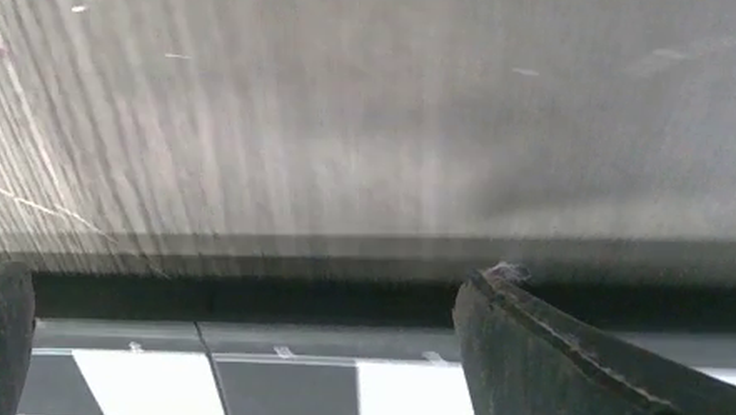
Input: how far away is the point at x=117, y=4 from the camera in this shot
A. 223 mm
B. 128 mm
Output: B. 128 mm
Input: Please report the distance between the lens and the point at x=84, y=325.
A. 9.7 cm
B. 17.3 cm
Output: B. 17.3 cm
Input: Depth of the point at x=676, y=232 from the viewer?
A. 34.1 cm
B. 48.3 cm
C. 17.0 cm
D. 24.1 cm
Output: C. 17.0 cm
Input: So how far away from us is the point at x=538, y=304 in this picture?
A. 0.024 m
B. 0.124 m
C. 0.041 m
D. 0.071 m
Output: B. 0.124 m
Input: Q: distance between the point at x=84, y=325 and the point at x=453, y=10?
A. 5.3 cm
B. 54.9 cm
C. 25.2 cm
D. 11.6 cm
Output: D. 11.6 cm
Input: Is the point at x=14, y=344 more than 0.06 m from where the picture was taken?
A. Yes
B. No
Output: A. Yes
